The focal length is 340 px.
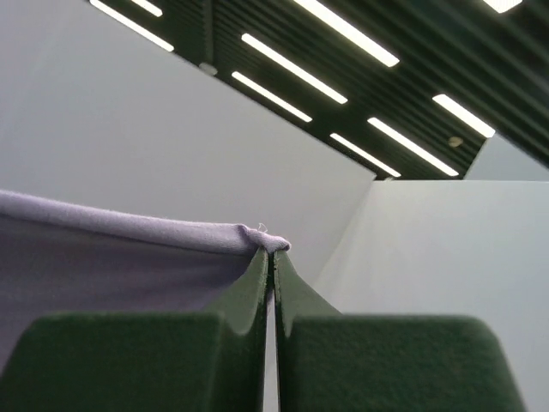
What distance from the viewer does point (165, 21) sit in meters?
3.96

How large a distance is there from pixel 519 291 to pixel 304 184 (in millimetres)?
549

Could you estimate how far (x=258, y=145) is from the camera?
2.741 ft

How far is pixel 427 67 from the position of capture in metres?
2.40

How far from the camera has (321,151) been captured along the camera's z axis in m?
0.86

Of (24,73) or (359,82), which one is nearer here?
(24,73)

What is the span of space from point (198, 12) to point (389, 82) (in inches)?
81.37

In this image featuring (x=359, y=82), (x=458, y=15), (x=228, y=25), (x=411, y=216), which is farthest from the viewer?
(x=228, y=25)

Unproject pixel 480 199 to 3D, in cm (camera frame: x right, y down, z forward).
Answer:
(30.4, -1.5, 49.3)

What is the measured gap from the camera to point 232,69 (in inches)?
171.85

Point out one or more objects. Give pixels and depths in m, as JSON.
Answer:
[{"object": "t-shirt", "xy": [129, 257], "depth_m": 0.139}]

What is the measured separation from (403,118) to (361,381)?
3554 mm

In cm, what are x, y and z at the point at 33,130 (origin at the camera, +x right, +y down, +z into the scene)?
(-54.5, -18.0, 75.4)

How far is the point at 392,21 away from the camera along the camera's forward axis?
2.11 meters

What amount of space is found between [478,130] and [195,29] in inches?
122.00

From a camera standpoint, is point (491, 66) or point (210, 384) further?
point (491, 66)

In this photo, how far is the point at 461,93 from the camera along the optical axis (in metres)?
2.50

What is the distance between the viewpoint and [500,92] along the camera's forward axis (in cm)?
225.5
